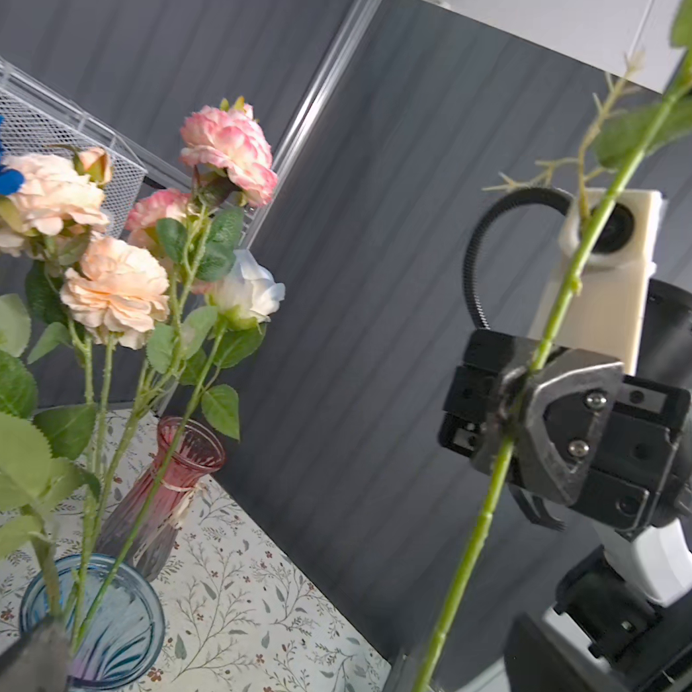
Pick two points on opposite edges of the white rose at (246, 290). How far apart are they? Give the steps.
Physical size ≈ 5.2 cm
Endpoints: (223, 315), (266, 269)
Size in the image = sqrt((266 - 223)^2 + (315 - 269)^2) = 63 px
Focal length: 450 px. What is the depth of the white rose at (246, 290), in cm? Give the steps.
Distance = focal length * physical size / size in the image = 450 * 5.2 / 63 = 37.1 cm
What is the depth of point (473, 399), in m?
0.255
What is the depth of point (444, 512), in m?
0.800
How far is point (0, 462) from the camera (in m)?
0.188
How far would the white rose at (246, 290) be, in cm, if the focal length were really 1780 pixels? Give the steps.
Distance = focal length * physical size / size in the image = 1780 * 5.2 / 63 = 146.9 cm
